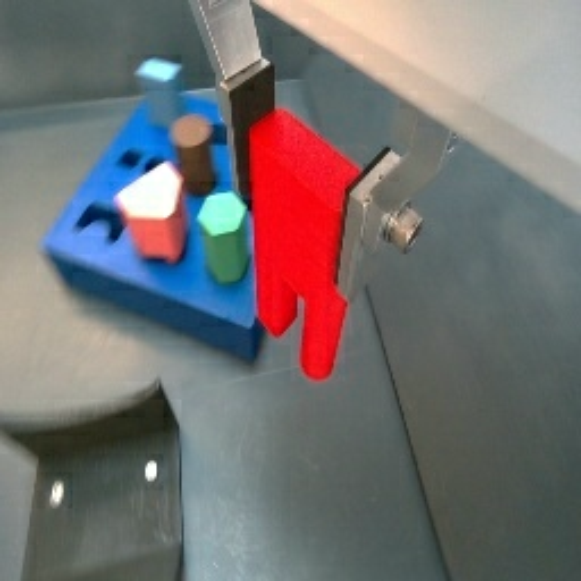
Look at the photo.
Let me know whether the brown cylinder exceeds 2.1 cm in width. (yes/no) Yes.
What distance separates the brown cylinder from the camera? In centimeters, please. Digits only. 35.5
